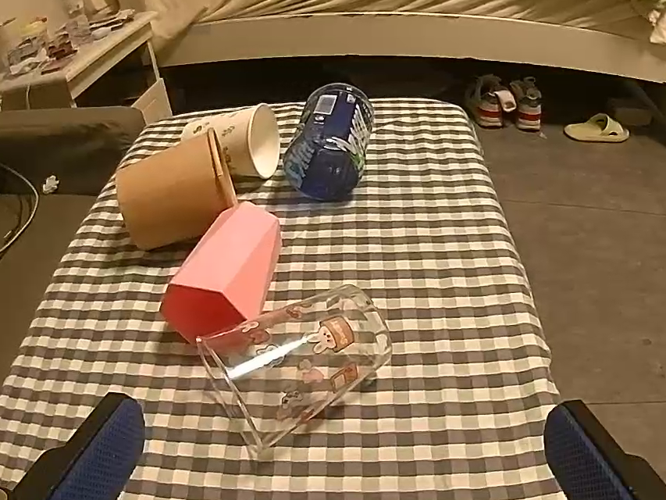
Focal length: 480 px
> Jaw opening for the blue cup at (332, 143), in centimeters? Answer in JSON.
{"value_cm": 7}
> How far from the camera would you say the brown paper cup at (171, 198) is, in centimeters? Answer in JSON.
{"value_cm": 34}
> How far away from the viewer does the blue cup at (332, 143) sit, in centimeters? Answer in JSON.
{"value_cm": 39}
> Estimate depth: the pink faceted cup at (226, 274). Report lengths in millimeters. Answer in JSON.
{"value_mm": 287}
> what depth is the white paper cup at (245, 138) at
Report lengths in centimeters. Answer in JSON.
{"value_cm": 41}
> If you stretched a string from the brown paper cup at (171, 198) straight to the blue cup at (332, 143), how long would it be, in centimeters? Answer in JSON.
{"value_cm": 14}
